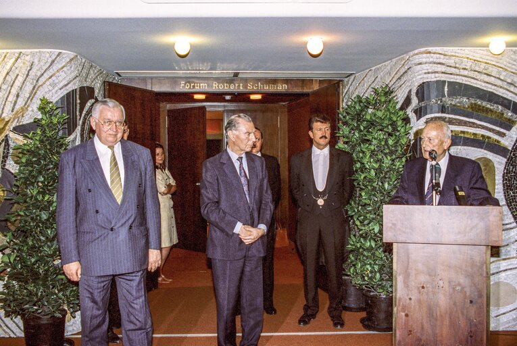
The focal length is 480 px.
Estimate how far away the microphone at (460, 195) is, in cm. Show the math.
Opposite edges: (458, 185), (462, 205)
Actual span parallel to the image plane: about 11.8 cm
Apparent span = sqrt((462 - 458)^2 + (205 - 185)^2) = 20 px
Distance = focal length * actual span / apparent span = 480 * 11.8 / 20 = 283.2 cm
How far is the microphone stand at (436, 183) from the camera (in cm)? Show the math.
Opposite edges: (436, 162), (436, 205)
Actual span parallel to the image plane: about 24.9 cm
Apparent span = 205 - 162 = 43 px
Distance = focal length * actual span / apparent span = 480 * 24.9 / 43 = 278.0 cm
